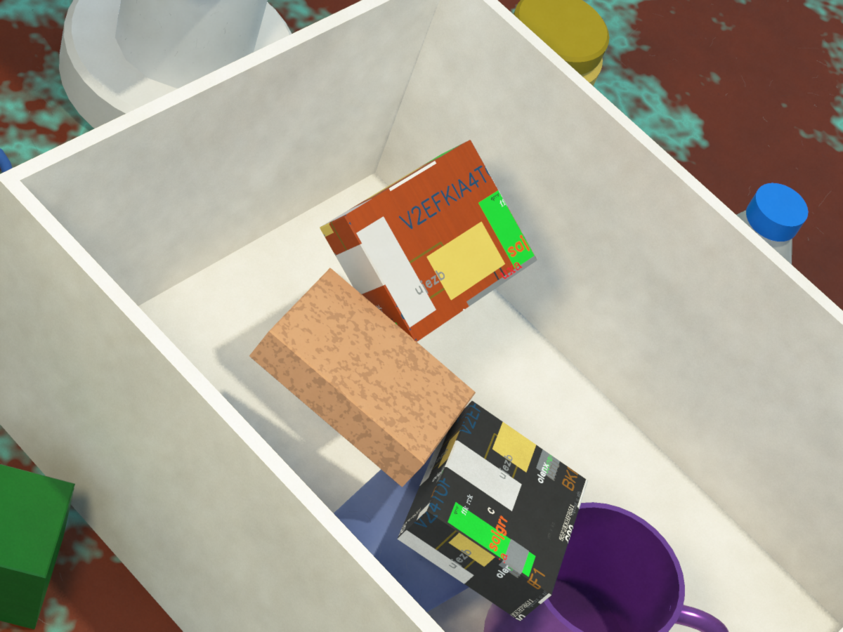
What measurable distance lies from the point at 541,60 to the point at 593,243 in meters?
0.11

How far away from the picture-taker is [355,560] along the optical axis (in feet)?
2.38

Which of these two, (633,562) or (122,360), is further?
(633,562)

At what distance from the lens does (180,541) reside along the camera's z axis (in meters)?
0.83

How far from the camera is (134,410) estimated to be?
802 millimetres

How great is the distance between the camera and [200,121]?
87.9 centimetres

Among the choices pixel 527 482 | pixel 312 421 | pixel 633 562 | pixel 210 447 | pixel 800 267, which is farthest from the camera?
pixel 800 267

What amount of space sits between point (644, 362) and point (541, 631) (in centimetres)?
20.0

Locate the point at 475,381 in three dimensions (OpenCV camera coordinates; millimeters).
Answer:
(31, 37, 1011)

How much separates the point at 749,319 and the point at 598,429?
0.13m

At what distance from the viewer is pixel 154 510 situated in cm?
83.4

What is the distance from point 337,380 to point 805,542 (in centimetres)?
30.5

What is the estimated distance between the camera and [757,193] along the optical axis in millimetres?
948

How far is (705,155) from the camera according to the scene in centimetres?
118.2

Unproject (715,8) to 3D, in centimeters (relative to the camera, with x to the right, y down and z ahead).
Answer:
(21.1, -22.1, 127.9)

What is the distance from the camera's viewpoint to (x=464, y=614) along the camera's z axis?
0.92 metres

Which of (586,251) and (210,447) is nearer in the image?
(210,447)

